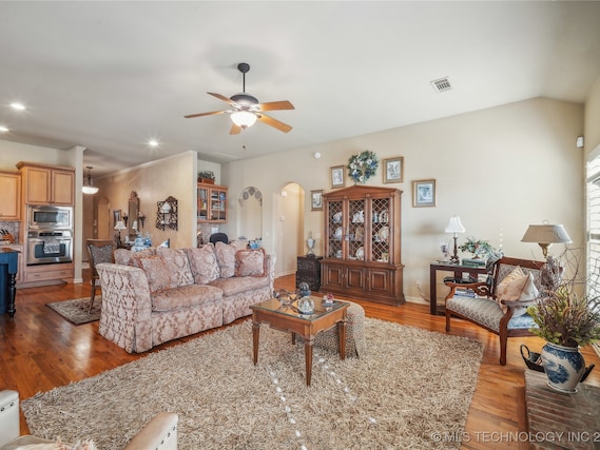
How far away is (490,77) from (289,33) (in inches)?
94.4

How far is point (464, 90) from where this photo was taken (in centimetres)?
370

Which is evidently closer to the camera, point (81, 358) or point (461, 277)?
point (81, 358)

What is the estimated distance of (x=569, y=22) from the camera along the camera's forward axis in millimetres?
2408

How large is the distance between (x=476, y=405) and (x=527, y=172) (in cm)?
332

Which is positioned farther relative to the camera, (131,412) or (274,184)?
(274,184)

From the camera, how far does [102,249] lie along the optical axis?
161 inches

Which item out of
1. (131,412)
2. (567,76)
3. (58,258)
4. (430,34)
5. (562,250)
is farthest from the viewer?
(58,258)

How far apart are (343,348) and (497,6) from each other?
3045mm

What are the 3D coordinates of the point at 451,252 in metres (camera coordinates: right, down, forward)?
(2.32, 0.42, 4.59)

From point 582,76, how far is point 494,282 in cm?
238

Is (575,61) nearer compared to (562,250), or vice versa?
(575,61)

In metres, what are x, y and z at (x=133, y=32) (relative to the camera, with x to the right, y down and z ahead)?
(-1.47, -1.69, 2.48)

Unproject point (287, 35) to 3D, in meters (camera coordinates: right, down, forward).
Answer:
(-0.12, -1.68, 2.57)

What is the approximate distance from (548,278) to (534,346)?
0.87 m

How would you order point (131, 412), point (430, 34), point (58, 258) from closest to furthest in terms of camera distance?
1. point (131, 412)
2. point (430, 34)
3. point (58, 258)

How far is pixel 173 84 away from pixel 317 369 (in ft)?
11.5

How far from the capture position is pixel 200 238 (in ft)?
23.7

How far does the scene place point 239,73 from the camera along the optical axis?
3172 millimetres

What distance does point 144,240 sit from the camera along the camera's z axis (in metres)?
4.62

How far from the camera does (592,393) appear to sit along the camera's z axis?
197 cm

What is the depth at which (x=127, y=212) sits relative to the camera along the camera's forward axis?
8356 millimetres

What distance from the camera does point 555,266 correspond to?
2916mm
